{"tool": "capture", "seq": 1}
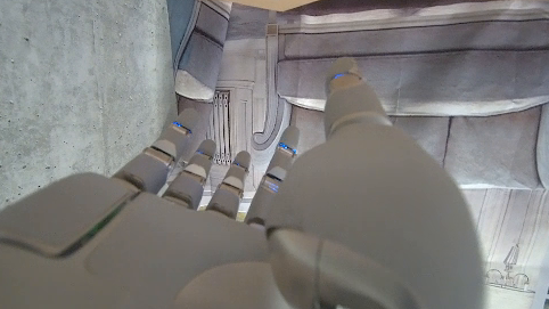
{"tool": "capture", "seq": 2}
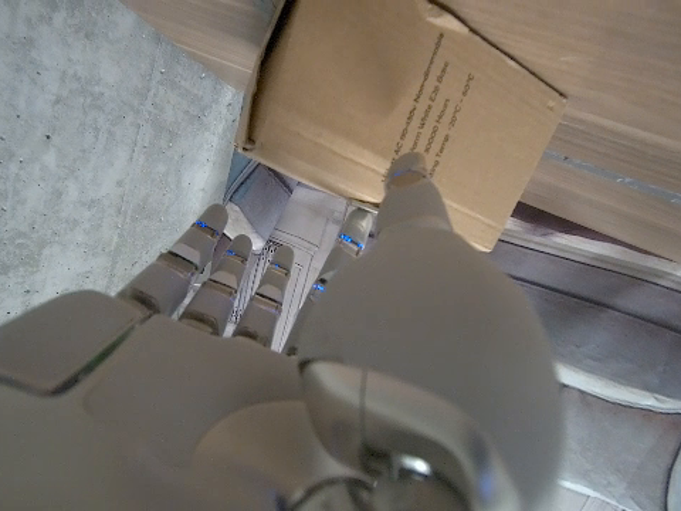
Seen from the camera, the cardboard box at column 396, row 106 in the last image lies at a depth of 14.7 cm.
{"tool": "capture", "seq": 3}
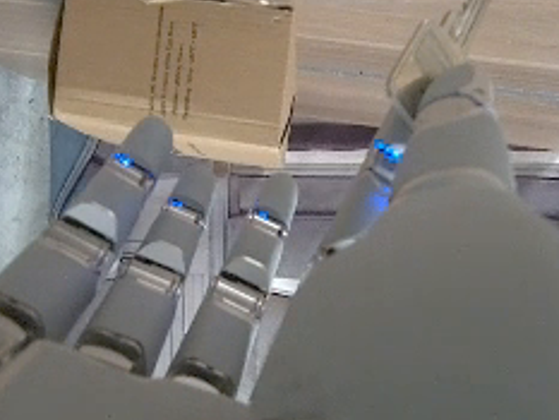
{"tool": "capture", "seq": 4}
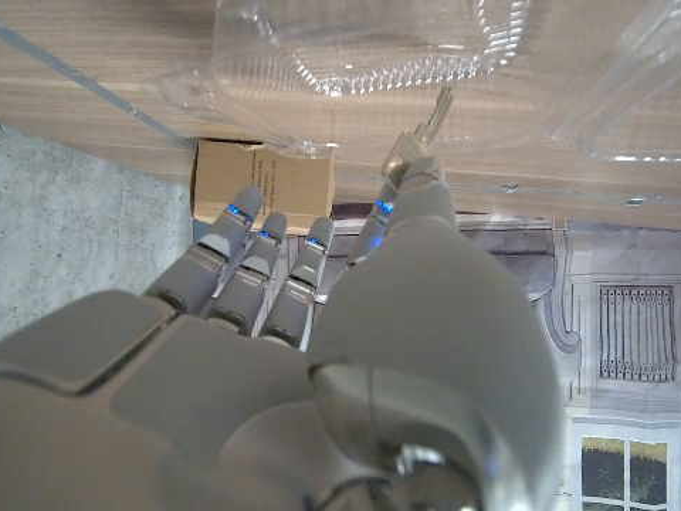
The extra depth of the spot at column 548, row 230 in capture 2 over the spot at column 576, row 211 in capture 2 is 9.4 cm.
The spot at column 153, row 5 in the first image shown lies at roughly 55.6 cm from the camera.
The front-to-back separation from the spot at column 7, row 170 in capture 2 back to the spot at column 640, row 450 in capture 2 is 25.6 cm.
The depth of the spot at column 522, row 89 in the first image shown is 53.1 cm.
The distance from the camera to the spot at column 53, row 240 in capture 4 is 44.1 cm.
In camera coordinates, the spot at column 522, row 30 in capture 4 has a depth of 14.7 cm.
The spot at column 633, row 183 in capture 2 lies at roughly 27.0 cm from the camera.
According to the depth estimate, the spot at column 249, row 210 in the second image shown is 54.0 cm from the camera.
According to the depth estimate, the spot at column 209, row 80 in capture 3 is 34.7 cm from the camera.
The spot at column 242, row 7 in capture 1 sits 56.0 cm from the camera.
